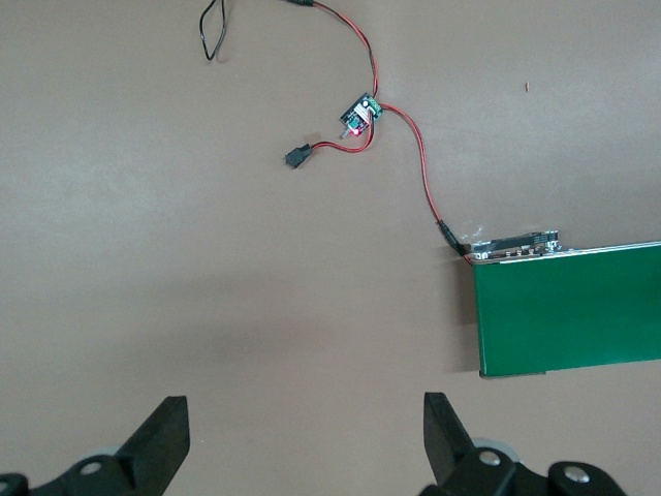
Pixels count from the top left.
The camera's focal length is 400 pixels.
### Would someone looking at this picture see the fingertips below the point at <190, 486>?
No.

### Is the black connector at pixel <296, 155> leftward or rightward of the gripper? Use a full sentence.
Relative to the gripper, the black connector at pixel <296, 155> is on the left.

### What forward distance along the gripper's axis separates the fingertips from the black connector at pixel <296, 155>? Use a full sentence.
The remaining forward travel before the fingers are even with the black connector at pixel <296, 155> is 39.9 cm.

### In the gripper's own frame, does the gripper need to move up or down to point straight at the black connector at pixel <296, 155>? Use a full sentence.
In the gripper's frame, pointing straight at the black connector at pixel <296, 155> requires the gripper to move up.

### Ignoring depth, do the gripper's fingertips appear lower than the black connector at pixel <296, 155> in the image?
Yes.

